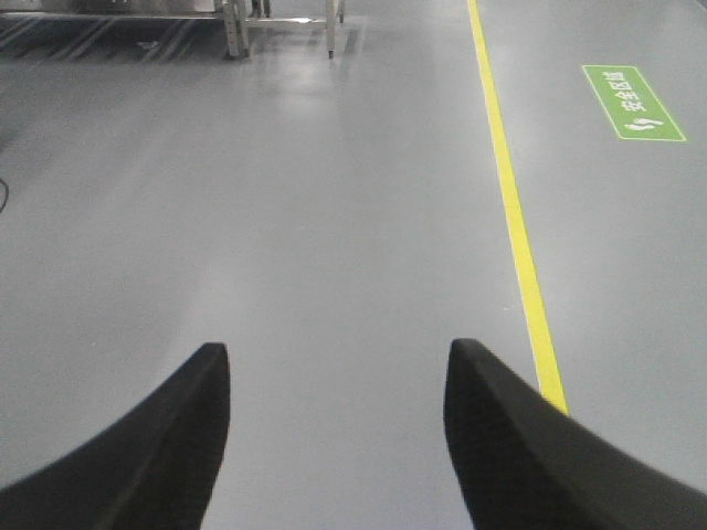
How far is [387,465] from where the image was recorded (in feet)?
3.818

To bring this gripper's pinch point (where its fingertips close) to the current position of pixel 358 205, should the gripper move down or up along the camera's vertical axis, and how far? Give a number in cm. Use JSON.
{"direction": "up", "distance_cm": 15.3}

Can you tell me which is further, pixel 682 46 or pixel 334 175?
pixel 682 46

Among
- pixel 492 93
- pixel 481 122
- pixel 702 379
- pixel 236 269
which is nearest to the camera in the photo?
pixel 702 379

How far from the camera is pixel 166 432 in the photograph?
0.080m

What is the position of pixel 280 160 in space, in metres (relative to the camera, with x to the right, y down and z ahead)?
(-0.233, -0.314, 2.117)

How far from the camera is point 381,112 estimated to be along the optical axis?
2414 mm

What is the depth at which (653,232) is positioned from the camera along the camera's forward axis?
1750 mm

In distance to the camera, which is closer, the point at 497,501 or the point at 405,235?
the point at 497,501

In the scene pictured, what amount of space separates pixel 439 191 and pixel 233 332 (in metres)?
0.907

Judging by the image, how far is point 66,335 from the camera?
144.8 cm

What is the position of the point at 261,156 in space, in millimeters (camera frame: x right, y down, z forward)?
(-309, -335, 2141)

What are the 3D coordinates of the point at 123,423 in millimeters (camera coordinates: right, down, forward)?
(-33, 28, 85)

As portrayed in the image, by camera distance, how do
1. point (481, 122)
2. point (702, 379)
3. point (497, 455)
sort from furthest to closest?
point (481, 122), point (702, 379), point (497, 455)

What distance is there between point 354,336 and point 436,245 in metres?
0.453

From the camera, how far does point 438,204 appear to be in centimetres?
188.1

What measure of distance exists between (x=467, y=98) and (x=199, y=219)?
1375mm

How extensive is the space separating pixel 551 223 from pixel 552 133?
629 mm

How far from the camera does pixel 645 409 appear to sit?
49.74 inches

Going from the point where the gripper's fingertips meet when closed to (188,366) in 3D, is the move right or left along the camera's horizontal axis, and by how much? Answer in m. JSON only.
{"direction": "left", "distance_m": 0.030}

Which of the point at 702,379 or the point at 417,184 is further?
the point at 417,184

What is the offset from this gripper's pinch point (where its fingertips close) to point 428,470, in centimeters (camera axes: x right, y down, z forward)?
(18.5, 45.3, 103.4)

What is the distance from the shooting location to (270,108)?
2.461 meters

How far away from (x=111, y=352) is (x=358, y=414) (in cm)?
65.2

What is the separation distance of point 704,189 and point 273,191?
1.521 metres

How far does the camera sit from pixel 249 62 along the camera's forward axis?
2.868 metres

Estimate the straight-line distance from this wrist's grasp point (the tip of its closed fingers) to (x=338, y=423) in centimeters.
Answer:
118.1
